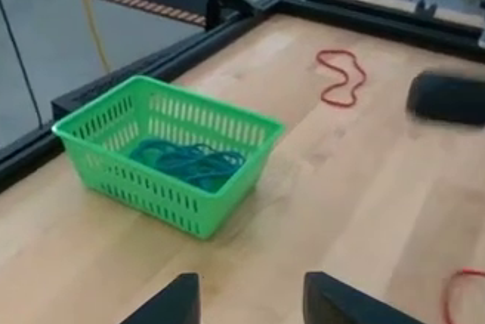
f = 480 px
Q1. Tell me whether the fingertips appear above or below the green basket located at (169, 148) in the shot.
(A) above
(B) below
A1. B

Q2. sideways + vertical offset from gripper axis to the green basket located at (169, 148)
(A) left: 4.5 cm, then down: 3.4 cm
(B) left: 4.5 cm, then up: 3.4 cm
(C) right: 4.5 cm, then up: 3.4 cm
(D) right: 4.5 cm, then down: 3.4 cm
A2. A

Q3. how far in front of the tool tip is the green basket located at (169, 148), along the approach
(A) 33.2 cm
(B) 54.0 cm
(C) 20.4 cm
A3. A

